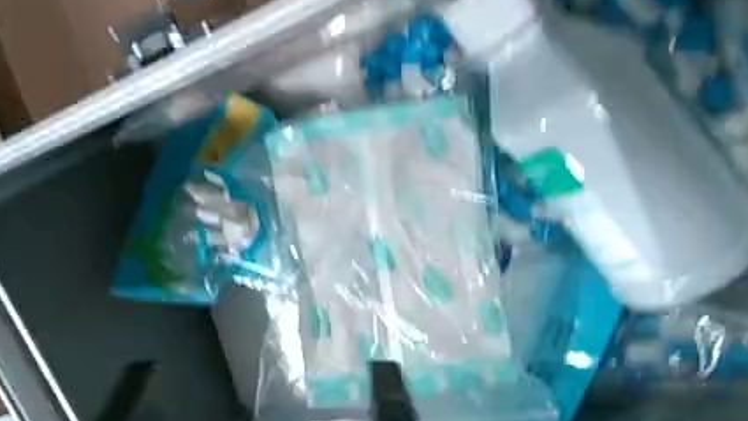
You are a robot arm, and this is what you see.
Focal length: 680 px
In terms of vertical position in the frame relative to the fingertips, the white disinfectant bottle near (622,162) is further up.
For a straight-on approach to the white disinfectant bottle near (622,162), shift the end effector 89mm to the right and 49mm up.
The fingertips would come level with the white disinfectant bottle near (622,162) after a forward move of 23mm.
